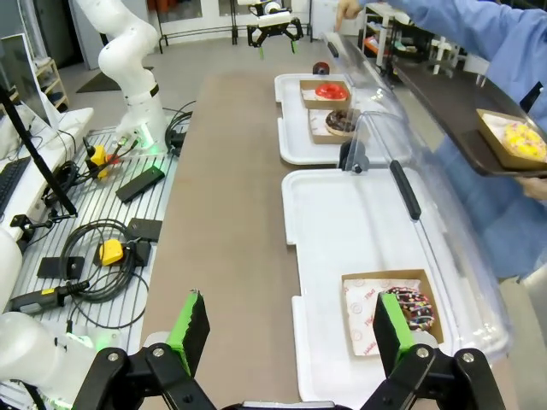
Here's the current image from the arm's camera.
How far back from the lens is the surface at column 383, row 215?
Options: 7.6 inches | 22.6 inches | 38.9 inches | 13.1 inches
22.6 inches

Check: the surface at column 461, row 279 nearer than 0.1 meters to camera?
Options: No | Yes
No

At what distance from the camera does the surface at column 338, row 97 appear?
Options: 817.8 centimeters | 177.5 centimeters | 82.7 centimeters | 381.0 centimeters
82.7 centimeters

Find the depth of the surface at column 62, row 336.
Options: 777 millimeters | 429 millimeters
429 millimeters

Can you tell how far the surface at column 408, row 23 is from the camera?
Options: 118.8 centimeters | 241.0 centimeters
241.0 centimeters

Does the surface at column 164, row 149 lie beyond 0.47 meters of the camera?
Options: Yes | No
Yes

